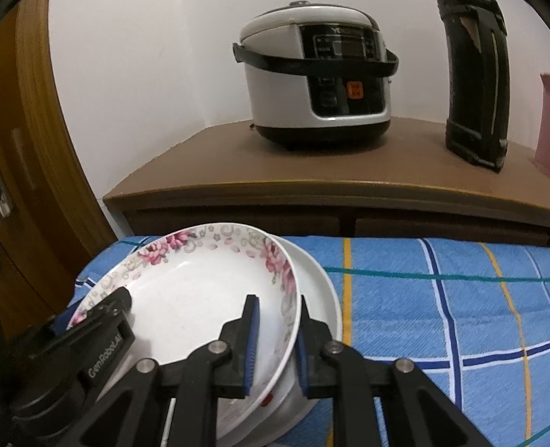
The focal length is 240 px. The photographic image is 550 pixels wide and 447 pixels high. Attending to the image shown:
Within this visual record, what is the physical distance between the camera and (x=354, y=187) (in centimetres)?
21.7

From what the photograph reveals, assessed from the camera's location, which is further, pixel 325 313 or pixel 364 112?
pixel 364 112

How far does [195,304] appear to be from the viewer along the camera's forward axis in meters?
0.151

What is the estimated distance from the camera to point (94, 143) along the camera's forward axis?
0.921 ft

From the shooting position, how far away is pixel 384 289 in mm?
161

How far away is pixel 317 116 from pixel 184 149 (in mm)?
297

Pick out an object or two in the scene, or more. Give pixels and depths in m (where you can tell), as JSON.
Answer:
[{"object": "rice cooker", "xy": [317, 74], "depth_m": 0.216}, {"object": "brown sideboard", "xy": [317, 181], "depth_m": 0.225}, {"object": "plain white plate", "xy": [317, 288], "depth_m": 0.171}, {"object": "black upright appliance", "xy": [473, 78]}]

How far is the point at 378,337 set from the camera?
131mm

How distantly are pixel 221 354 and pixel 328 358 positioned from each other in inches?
1.45

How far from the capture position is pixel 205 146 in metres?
0.419

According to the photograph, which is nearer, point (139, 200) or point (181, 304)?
point (181, 304)

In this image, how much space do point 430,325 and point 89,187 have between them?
1.463 ft

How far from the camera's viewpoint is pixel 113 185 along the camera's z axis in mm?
335

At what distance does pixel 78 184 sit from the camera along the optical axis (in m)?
0.257

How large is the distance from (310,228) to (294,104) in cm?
14.5

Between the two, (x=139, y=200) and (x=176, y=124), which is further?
(x=176, y=124)

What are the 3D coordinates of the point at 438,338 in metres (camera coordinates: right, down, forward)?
(0.114, 0.076, 0.117)

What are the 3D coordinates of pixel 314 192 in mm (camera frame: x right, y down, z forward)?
(40, -31, 230)
